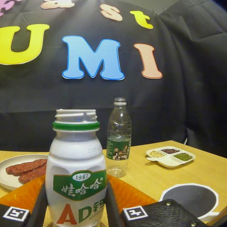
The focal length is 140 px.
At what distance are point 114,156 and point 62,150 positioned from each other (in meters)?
0.218

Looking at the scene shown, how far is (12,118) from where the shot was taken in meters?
0.502

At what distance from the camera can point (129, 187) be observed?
10.9 cm

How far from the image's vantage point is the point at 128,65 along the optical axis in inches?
30.50

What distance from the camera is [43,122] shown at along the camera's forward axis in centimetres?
56.7

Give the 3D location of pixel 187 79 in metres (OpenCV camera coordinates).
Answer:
(0.566, -0.289, 0.899)

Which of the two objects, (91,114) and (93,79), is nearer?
(91,114)

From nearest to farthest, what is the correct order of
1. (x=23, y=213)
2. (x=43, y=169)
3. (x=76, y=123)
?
1. (x=23, y=213)
2. (x=76, y=123)
3. (x=43, y=169)

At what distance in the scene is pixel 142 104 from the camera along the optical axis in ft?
2.658

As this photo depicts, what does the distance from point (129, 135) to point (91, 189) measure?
221 mm

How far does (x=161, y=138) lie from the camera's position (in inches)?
34.28

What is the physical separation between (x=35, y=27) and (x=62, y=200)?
0.860 m

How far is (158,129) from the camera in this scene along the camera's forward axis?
86.1 cm

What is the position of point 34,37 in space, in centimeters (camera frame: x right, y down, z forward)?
(-37.5, -47.2, 53.2)

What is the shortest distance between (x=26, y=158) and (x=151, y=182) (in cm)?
32.3

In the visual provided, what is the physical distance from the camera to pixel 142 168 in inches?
14.32

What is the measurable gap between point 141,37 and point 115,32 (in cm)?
20.0

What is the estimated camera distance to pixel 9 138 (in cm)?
49.3

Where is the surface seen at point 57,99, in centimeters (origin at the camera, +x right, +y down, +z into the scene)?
(-25.6, -7.5, 60.0)

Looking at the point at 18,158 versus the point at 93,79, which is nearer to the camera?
the point at 18,158

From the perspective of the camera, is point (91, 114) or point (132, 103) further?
point (132, 103)

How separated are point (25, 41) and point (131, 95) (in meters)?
0.675

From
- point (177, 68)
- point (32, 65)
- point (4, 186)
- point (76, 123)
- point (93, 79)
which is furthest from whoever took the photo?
point (177, 68)
